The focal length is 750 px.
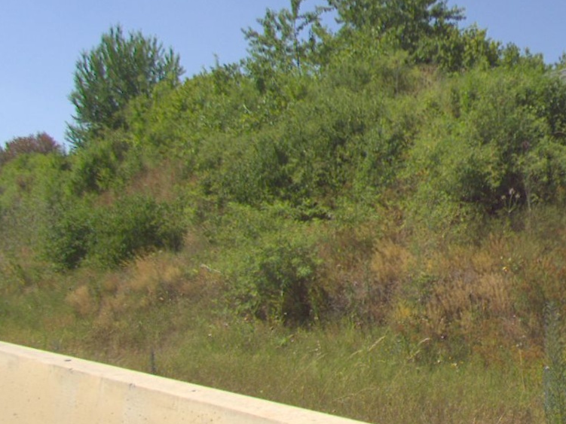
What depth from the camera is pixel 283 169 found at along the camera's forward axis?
565 inches

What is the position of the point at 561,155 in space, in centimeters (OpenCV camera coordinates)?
(398, -81, 1031)

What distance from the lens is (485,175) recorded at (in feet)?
35.2

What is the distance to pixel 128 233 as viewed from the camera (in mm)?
18080

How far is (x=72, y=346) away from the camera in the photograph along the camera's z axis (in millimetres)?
14255

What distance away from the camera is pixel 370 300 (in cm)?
1021

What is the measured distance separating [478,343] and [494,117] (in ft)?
13.9

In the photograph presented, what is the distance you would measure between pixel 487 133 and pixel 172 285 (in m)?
6.54

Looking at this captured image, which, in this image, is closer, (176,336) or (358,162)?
(176,336)

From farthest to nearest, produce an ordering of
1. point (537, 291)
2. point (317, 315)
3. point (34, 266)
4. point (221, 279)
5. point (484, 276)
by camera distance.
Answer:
point (34, 266) > point (221, 279) > point (317, 315) > point (484, 276) > point (537, 291)

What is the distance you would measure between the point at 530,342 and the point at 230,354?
3.88 metres

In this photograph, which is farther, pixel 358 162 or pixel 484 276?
pixel 358 162

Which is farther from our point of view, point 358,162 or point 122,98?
point 122,98

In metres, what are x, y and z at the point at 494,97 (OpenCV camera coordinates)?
(3.12, -1.67, 10.85)

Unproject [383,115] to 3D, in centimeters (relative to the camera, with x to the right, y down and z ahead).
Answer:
(197, -183, 1467)

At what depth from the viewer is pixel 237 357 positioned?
9.67 meters

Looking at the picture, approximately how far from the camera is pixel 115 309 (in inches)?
598

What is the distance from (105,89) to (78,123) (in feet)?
8.87

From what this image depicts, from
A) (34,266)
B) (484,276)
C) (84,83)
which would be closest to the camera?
(484,276)

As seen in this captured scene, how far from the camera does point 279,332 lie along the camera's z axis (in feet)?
36.5

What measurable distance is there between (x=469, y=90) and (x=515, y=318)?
5170 millimetres

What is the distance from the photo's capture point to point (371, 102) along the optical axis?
49.6 ft

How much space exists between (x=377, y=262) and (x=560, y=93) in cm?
455
